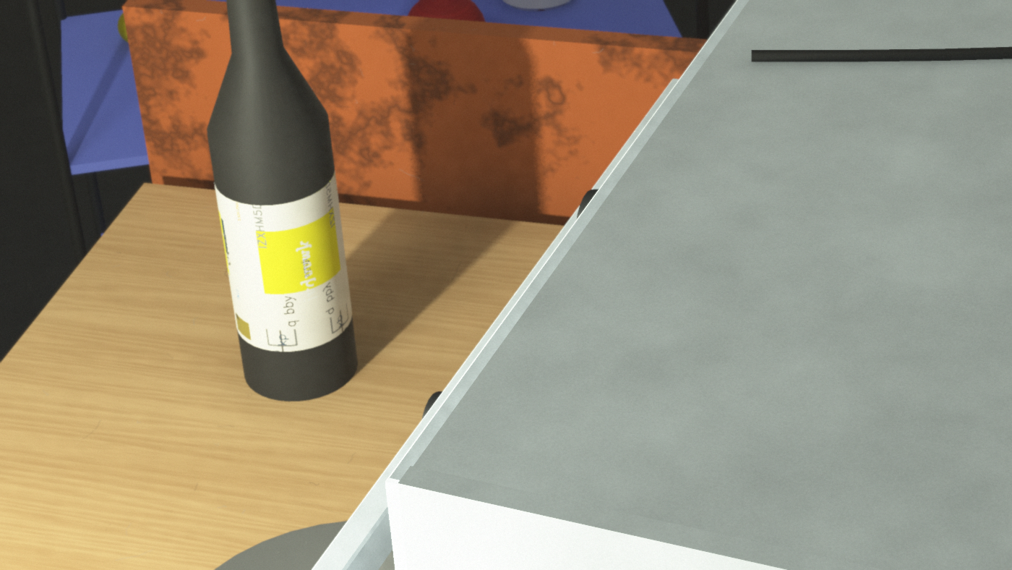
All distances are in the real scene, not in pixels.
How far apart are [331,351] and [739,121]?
2.286ft

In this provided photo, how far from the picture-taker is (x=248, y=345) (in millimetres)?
1485

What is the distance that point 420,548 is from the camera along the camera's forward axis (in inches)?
26.41

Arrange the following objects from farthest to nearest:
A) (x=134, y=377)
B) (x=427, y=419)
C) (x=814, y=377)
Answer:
(x=134, y=377), (x=427, y=419), (x=814, y=377)

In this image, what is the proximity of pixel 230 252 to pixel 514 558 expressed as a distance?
81.9 centimetres

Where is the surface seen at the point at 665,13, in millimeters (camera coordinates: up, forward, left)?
(276, 2333, -162)

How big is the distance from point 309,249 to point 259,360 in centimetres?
9.3

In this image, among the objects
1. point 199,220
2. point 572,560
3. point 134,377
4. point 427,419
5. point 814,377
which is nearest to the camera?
point 572,560

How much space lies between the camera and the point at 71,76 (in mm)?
2299

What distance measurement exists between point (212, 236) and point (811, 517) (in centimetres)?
108.2

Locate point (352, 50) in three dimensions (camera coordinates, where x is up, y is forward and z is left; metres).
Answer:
(0.170, 1.664, 0.112)

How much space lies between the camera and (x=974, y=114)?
0.817 m

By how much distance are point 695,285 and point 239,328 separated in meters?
0.786

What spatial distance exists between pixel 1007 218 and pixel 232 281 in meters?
0.787

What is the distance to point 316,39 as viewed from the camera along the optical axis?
5.472 feet

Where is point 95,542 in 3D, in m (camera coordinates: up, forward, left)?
(-0.156, 1.386, 0.249)

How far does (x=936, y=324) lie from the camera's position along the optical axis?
2.331 feet

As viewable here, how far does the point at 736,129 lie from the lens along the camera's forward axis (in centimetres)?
81.9

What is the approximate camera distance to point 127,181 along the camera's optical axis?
3.191 meters

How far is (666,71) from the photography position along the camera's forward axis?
62.96 inches

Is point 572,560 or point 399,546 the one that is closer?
point 572,560

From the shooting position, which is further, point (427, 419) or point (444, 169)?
point (444, 169)
